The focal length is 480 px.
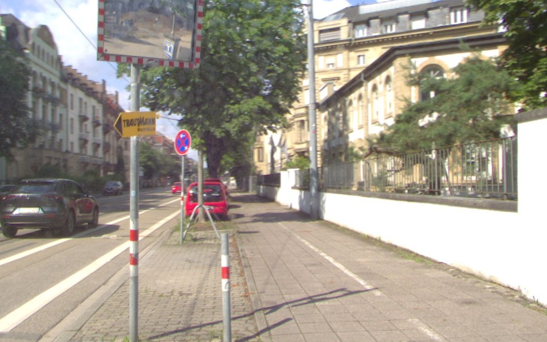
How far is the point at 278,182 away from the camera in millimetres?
30071

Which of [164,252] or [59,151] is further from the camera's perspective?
[59,151]

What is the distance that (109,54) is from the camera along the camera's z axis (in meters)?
3.75

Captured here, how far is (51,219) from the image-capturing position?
453 inches

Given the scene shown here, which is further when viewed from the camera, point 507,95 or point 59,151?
point 59,151

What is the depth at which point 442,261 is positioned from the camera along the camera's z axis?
25.3 feet

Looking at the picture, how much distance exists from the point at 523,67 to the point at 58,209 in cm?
1595

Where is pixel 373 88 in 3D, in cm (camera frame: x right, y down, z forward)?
(617, -495, 3120)

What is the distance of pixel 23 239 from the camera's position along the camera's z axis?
1095 cm

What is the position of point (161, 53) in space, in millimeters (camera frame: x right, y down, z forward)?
(-899, -910, 3810)

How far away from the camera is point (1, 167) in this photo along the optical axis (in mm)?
47485

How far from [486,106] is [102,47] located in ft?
55.0

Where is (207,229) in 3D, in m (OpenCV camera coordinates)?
(-1.90, 1.60, 13.80)

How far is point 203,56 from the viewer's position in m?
4.21

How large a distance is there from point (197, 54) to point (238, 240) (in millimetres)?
7300

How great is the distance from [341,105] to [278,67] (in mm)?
13042

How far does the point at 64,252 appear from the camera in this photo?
9.25 metres

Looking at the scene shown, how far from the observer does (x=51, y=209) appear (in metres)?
11.5

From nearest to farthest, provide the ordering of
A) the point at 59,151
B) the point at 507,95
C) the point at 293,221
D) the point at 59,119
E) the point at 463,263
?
the point at 463,263 < the point at 293,221 < the point at 507,95 < the point at 59,151 < the point at 59,119

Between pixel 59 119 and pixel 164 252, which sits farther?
pixel 59 119

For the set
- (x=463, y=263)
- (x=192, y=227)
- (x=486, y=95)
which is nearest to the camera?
(x=463, y=263)

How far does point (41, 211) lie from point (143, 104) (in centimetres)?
2776

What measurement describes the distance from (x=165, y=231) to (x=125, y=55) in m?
10.9
